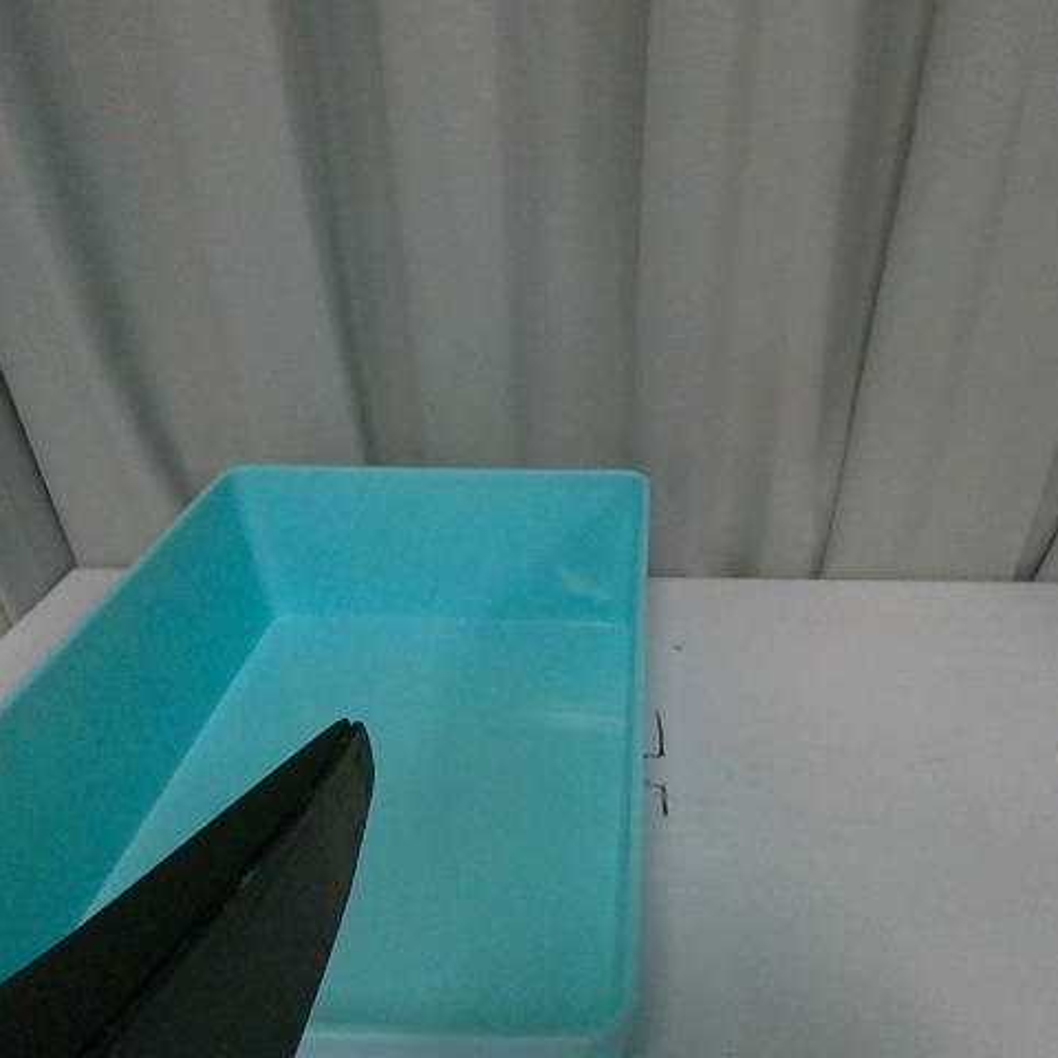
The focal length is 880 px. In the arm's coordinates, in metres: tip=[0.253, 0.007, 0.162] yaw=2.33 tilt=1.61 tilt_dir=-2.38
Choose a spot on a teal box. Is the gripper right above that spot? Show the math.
Teal box: at (638, 662)
Where the gripper would land: below the picture
Error right in the picture ≈ -0.002 m
Error up in the picture ≈ 0.236 m
Picture right, in the arm's axes = (cos(yaw), sin(yaw)) = (cos(2.33), sin(2.33)) = (-0.688, 0.725)
Picture up, in the arm's axes = (-sin(yaw), cos(yaw)) = (-0.725, -0.688)
Move = error right × picture right + error up × picture up = -0.002 × (-0.688, 0.725) + 0.236 × (-0.725, -0.688) = (-0.170, -0.164) m
Target = tip + move = (0.253, 0.007) + (-0.170, -0.164) = (0.083, -0.157) m
Distance to move = √((-0.170)² + (-0.164)²) = 0.236 m
Lined up (within 0.02 m)? 0.236 ≥ 0.02, so no
